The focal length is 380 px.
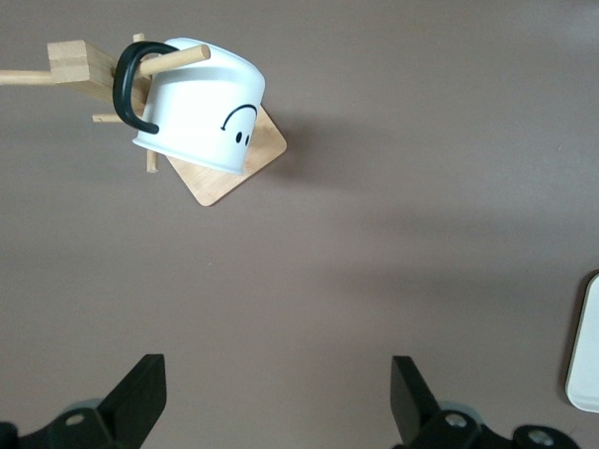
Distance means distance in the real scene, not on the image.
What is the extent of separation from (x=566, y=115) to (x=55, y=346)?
0.87 metres

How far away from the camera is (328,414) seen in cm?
61.1

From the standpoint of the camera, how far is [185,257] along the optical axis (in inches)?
23.74

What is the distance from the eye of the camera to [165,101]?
11.30 inches

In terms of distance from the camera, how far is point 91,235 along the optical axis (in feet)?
2.00

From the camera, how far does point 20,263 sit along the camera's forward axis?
24.52 inches

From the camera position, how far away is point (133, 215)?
1.976 ft

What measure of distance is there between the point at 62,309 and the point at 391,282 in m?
0.53

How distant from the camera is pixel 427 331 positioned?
1.927 feet

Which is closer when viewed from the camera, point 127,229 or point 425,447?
point 425,447

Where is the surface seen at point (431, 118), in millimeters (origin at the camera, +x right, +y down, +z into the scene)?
(192, -155, 558)

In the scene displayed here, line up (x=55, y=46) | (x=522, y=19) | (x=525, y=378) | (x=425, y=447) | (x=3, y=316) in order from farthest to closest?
(x=3, y=316) → (x=525, y=378) → (x=522, y=19) → (x=55, y=46) → (x=425, y=447)

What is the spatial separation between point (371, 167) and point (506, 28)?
270 mm

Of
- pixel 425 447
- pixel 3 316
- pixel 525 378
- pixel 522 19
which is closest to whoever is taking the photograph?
pixel 425 447

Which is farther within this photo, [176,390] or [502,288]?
[176,390]

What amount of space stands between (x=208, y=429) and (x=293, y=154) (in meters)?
0.47

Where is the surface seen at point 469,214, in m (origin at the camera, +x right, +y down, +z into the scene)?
(0.252, -0.015, 0.567)

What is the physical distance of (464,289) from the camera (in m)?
0.58

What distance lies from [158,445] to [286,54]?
663mm

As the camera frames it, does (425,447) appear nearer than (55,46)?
Yes

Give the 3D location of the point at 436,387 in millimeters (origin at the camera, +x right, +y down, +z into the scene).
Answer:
(216, 257, 595)

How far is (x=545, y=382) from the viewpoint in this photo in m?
0.58

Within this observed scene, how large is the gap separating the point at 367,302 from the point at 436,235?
145 millimetres
